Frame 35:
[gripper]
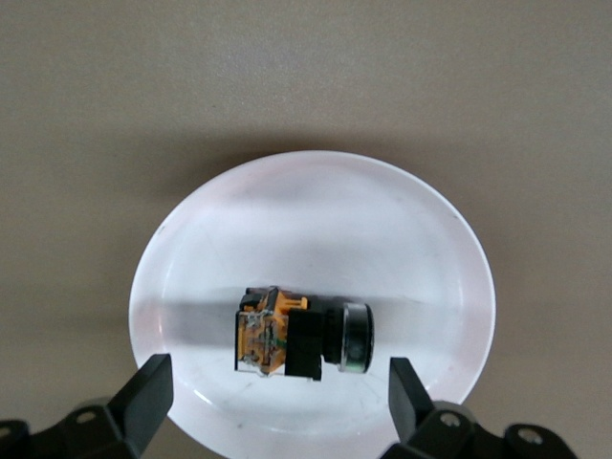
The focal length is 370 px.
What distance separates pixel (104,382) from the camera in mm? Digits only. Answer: 212
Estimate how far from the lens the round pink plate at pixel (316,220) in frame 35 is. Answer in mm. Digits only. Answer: 188
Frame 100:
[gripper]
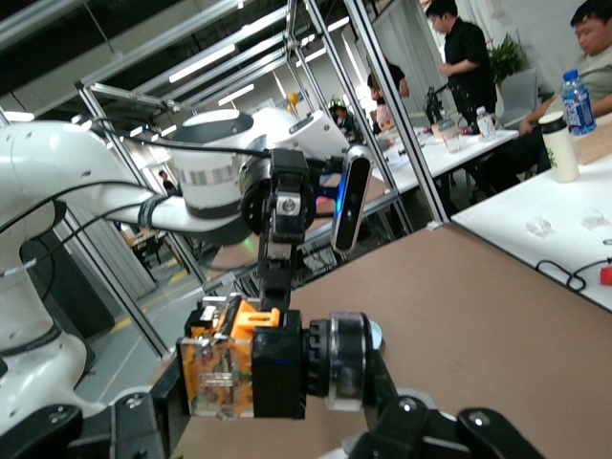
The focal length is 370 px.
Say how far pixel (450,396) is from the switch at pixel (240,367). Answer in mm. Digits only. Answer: 670
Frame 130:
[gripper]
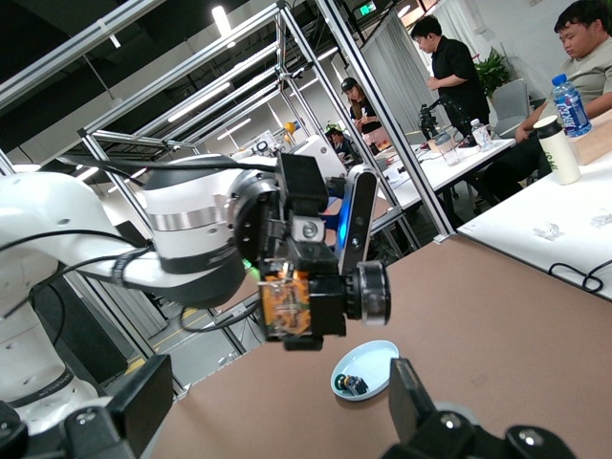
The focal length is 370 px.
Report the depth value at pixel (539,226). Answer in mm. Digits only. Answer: 1064
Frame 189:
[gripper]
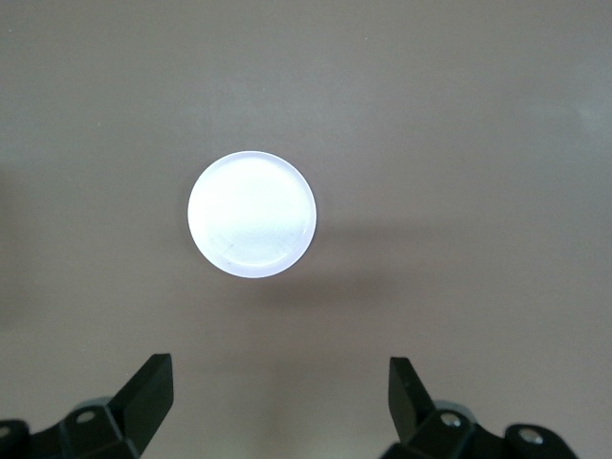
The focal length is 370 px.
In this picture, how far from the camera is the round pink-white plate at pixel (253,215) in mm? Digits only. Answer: 551
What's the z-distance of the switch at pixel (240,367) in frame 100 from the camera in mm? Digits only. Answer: 125
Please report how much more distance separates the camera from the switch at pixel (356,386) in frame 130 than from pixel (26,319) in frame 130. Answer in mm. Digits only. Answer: 248
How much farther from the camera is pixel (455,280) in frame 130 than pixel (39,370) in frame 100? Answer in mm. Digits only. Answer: 394
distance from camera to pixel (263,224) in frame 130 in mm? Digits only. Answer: 339
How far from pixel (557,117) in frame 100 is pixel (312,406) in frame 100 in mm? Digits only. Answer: 1131
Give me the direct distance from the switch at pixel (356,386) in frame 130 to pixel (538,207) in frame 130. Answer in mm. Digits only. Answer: 814
